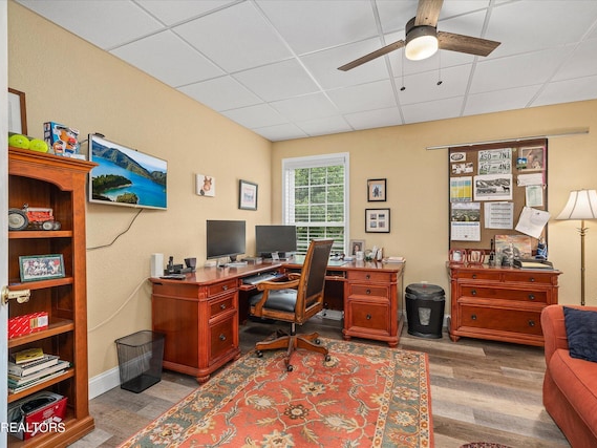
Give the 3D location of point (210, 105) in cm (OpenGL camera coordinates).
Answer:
(-98, 132, -325)

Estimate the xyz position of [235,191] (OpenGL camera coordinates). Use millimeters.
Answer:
(-816, 426, -3793)

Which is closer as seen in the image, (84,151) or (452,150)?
(84,151)

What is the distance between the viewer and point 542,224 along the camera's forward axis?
3195 millimetres

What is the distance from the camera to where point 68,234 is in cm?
178

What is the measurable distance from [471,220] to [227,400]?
10.7 feet

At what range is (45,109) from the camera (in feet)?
6.36

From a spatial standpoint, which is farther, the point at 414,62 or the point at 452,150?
the point at 452,150

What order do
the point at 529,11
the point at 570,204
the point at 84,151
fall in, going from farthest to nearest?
1. the point at 570,204
2. the point at 84,151
3. the point at 529,11

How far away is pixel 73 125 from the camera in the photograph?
210cm

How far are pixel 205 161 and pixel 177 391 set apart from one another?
7.38 feet

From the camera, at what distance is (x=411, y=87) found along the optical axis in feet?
9.28

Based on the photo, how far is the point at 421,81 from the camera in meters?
2.70

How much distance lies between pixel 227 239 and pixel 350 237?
69.7 inches

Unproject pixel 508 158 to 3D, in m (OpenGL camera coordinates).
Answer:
(2.49, 0.77, -3.36)

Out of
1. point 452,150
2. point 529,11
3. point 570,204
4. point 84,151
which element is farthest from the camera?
point 452,150

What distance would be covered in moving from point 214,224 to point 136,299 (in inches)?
40.4

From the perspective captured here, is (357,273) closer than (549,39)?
No

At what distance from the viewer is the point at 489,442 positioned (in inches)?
65.8

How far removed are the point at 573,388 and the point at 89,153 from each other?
3325 millimetres

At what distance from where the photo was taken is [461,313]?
3142 millimetres

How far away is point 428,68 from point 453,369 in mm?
2666

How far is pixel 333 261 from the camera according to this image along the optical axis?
371 centimetres
